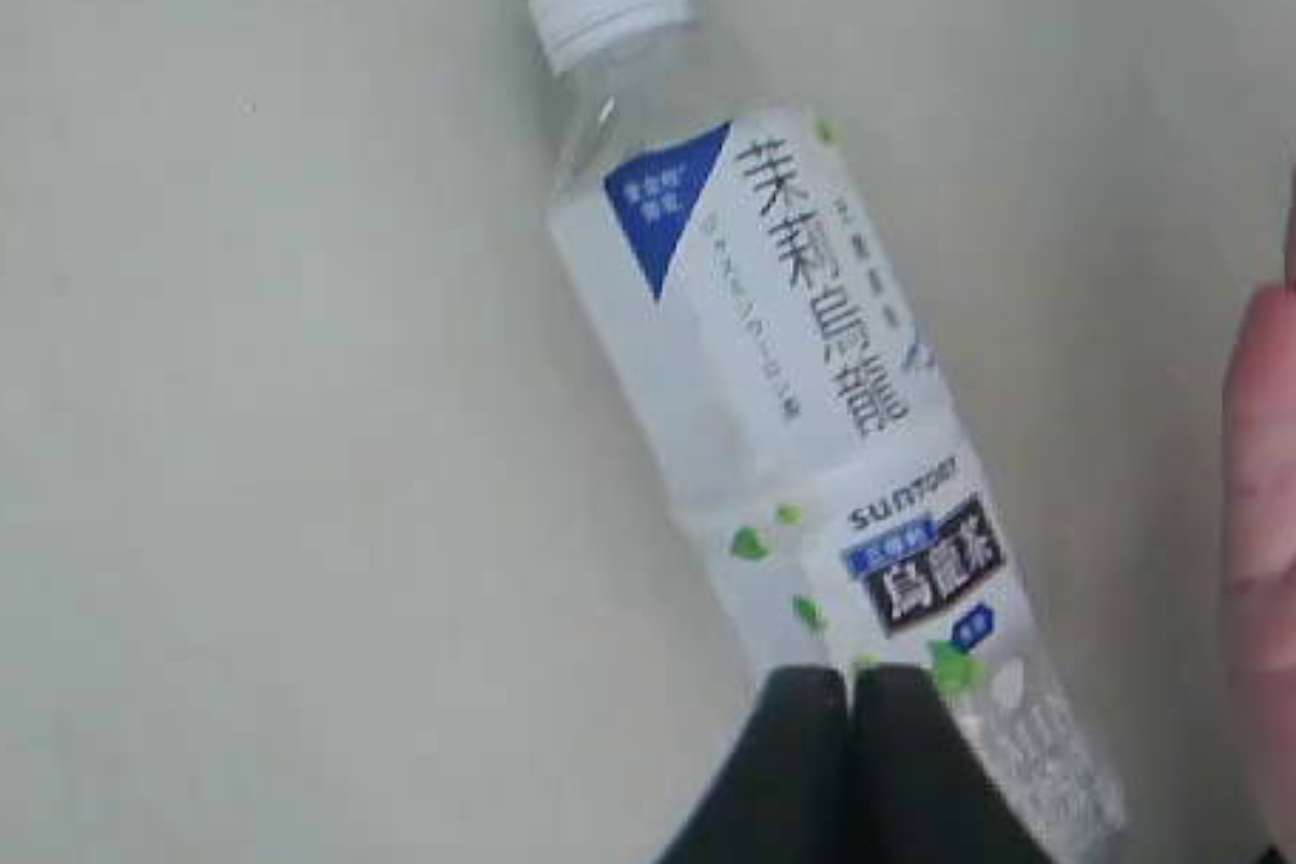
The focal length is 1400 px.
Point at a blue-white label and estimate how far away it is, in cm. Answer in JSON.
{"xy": [805, 393], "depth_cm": 26.7}
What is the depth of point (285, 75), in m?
0.310
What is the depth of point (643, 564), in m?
0.333
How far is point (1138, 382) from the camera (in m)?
0.355
